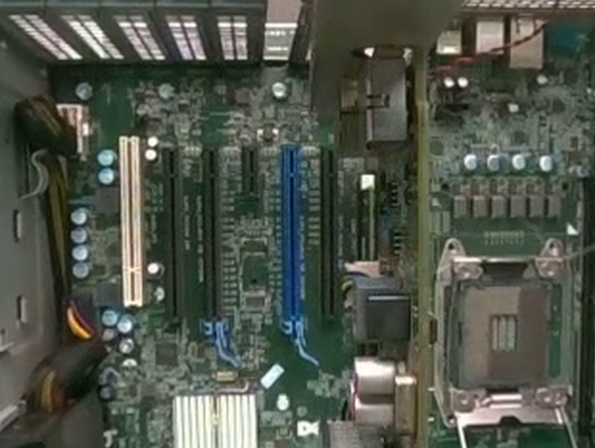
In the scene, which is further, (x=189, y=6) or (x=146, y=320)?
(x=146, y=320)

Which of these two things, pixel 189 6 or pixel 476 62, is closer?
pixel 189 6

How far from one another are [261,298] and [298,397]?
0.185 ft

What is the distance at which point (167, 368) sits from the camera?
0.397 metres

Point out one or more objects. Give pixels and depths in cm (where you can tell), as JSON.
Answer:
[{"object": "processor socket", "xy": [501, 345], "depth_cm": 40.6}, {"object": "gpu", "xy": [419, 391]}, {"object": "motherboard", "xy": [225, 314], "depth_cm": 39.9}]

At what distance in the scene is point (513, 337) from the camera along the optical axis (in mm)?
406

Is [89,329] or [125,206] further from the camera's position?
[125,206]

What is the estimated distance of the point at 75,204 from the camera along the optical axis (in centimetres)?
39.3

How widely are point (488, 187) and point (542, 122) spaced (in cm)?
4.6

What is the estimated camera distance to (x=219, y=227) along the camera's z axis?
15.71 inches

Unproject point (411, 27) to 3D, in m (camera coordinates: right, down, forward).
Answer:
(0.017, -0.029, 0.114)

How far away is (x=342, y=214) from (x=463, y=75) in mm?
97

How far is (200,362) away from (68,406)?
8.4 centimetres

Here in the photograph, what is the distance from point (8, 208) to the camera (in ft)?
1.081

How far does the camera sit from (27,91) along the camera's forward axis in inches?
14.06

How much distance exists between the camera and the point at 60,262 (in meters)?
0.387

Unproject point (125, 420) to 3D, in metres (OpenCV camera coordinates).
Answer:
(-0.091, 0.104, 0.396)

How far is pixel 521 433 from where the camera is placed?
0.408 m
